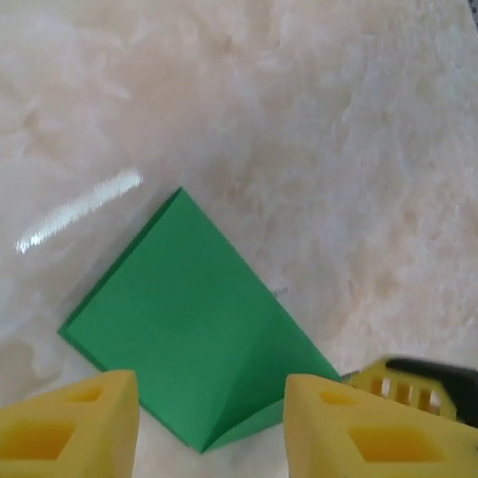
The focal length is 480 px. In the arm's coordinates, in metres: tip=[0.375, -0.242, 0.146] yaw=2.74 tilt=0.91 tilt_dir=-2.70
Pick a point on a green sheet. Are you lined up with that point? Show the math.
Green sheet: at (180, 313)
Going straight down, the gripper lands at: (2, 349)
Error right in the picture ≈ 0.084 m
Error up in the picture ≈ 0.014 m
Picture right, in the arm's axes = (cos(yaw), sin(yaw)) = (cos(2.74), sin(2.74)) = (-0.920, 0.391)
Picture up, in the arm's axes = (-sin(yaw), cos(yaw)) = (-0.391, -0.920)
Move = error right × picture right + error up × picture up = 0.084 × (-0.920, 0.391) + 0.014 × (-0.391, -0.920) = (-0.083, 0.020) m
New position = tip + move = (0.375, -0.242) + (-0.083, 0.020) = (0.292, -0.222) m
Length of the move = √((-0.083)² + 0.020²) = 0.085 m
Lined up (within 0.02 m)? 0.085 ≥ 0.02, so no
